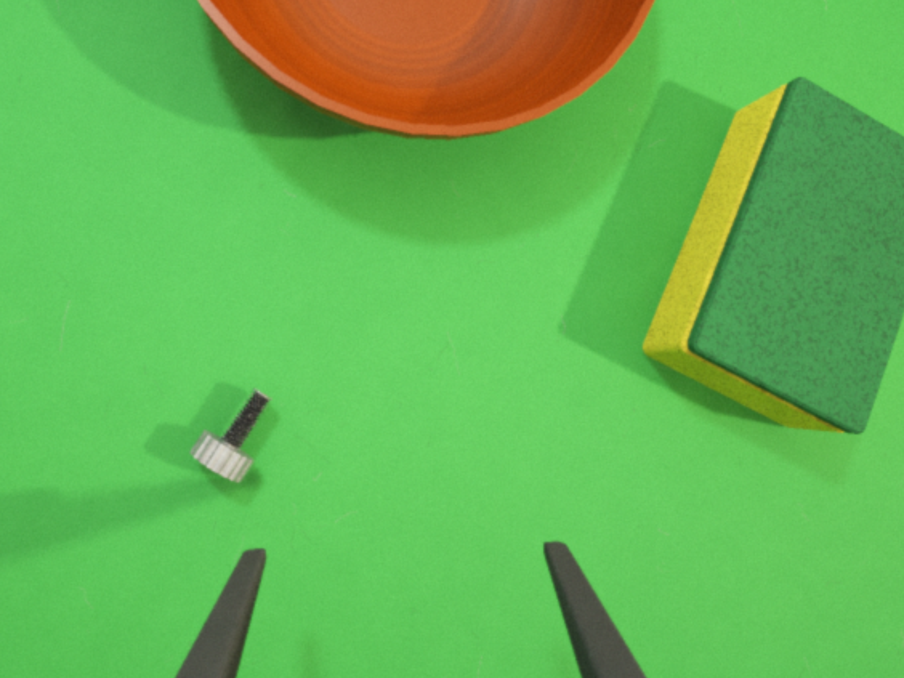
Getting the fingertips onto the sponge requires moving 137 mm right, 59 mm up and 81 mm forward.
In the photo, the bolt is found to the left of the gripper.
Moving straight along its axis, the tool tip reaches the level of the bolt after 45 mm.
In the left-right direction, the surface at (207, 197) is displaced from the claw by 68 mm left.
To be level with the surface at (207, 197), the gripper must still advance 88 mm.
The gripper's vertical error to the bolt, expressed in its own frame, is 8 mm up.
